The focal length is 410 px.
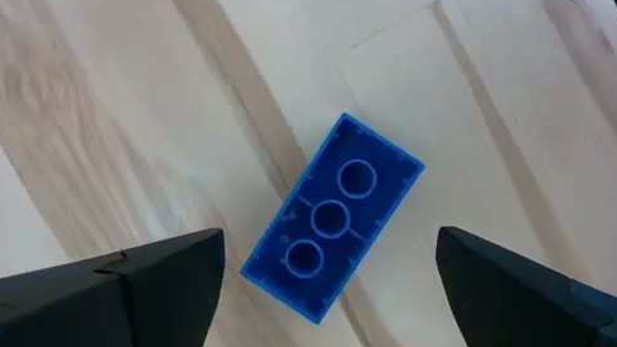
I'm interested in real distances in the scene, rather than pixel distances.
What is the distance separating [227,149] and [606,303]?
4.88 inches

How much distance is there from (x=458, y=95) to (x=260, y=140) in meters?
0.076

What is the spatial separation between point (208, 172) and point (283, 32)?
0.198 ft

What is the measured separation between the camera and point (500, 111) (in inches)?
6.07

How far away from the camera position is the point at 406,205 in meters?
0.157

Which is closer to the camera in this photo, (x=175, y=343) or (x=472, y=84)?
(x=175, y=343)

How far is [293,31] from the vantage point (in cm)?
15.5

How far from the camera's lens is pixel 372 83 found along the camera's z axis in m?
0.155

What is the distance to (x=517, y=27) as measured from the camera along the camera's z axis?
6.02 inches

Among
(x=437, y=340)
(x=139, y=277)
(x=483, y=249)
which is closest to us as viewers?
(x=139, y=277)

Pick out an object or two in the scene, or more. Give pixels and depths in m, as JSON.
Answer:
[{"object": "blue block", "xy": [335, 217], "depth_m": 0.137}]

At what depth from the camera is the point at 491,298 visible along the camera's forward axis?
8.2 cm

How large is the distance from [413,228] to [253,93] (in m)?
0.079

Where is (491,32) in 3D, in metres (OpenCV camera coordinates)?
(0.067, -0.052, 0.153)

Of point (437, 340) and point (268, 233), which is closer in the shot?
point (268, 233)

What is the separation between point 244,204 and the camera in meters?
0.158

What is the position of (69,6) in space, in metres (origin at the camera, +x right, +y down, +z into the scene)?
(-0.094, -0.066, 0.158)

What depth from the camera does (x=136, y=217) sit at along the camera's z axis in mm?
160
